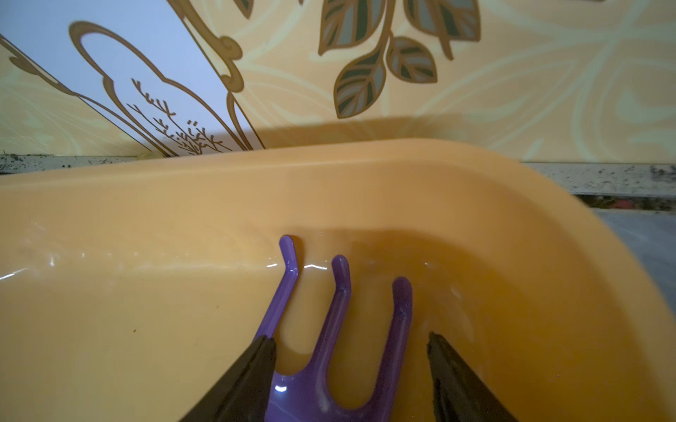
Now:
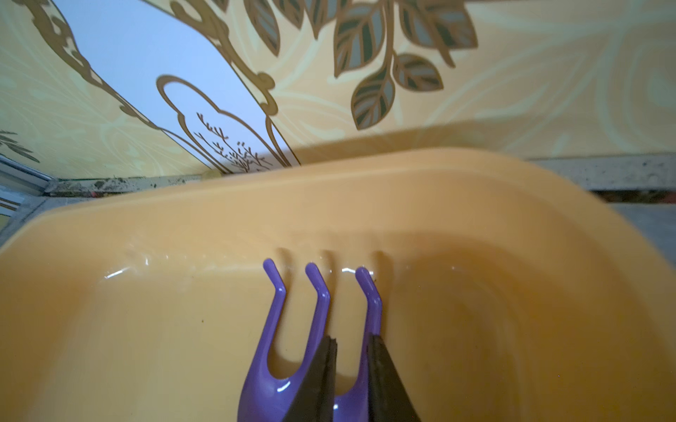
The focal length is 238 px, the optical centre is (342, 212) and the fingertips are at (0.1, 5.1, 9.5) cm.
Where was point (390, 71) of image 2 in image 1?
[384, 55]
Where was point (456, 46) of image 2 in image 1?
[458, 36]
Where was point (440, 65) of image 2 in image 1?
[437, 55]
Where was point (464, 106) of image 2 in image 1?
[454, 103]
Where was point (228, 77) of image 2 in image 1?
[178, 36]
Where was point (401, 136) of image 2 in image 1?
[385, 128]
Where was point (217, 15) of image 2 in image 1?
out of view
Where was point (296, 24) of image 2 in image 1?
out of view
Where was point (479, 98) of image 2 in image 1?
[470, 96]
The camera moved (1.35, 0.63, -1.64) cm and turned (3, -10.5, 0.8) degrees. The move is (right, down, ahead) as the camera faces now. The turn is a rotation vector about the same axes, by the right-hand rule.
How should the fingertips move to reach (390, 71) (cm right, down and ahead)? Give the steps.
Match in image 1: (384, 55)
Lens distortion: small
Corrected for the turn = (384, 55) rotated by (-3, 10.5, -0.8) degrees = (427, 64)
Shift in x = 427 - 390 = 37 px
Pixels from centre = 427 - 342 = 85 px
Depth = (focal length · move right - pixels from centre · move ahead) / shift = (238 · 1.35 - 85 · (-1.64)) / 37 = (321.3 - (-139.4)) / 37 = 460.7 / 37 = 12.5 cm
Right of the camera ≈ 2.5 cm
Down from the camera ≈ -7.0 cm
Offset = (right, down, depth) - fingertips = (2.5, -7.0, 12.5) - (0.1, 5.1, 9.5) = (2.4, -12.1, 3.0) cm
Between the fingers? no
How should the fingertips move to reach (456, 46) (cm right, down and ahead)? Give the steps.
Match in image 1: (458, 36)
Lens distortion: small
Corrected for the turn = (458, 36) rotated by (-3, 10.5, -0.8) degrees = (509, 34)
Shift in x = 509 - 456 = 53 px
Pixels from centre = 509 - 342 = 167 px
Depth = (focal length · move right - pixels from centre · move ahead) / shift = (238 · 1.35 - 167 · (-1.64)) / 53 = (321.3 - (-273.88)) / 53 = 595.18 / 53 = 11.2 cm
Right of the camera ≈ 5.3 cm
Down from the camera ≈ -7.3 cm
Offset = (right, down, depth) - fingertips = (5.3, -7.3, 11.2) - (0.1, 5.1, 9.5) = (5.2, -12.4, 1.7) cm
Between the fingers? no
